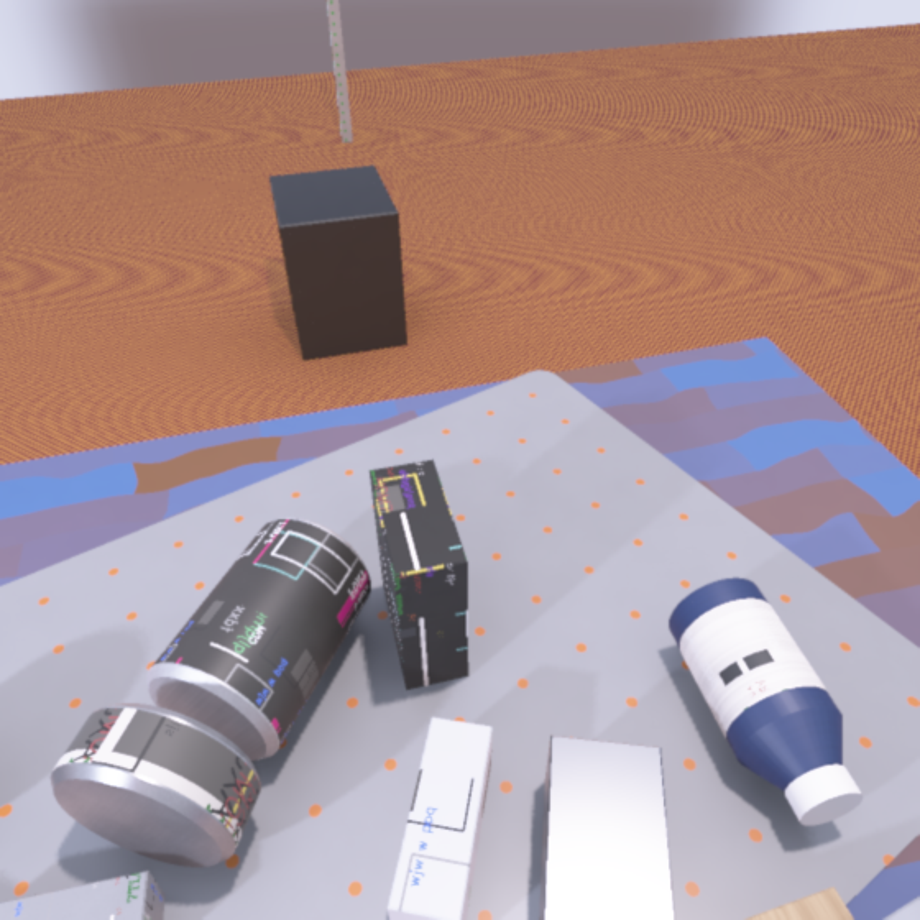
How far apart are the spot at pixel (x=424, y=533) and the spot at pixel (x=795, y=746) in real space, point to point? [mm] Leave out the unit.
198
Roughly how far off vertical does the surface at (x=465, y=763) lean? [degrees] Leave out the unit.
90
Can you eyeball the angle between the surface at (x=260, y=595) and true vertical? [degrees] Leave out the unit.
83
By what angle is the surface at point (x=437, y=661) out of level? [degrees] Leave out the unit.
90
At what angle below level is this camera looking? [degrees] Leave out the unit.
41
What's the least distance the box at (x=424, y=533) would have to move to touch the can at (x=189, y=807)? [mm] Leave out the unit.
91
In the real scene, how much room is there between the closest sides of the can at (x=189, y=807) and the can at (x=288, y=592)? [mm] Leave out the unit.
15
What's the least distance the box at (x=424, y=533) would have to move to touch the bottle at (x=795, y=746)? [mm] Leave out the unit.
114
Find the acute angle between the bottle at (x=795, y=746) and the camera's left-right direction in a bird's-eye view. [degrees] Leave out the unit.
77
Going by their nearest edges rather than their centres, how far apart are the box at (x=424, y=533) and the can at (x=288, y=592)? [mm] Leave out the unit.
8
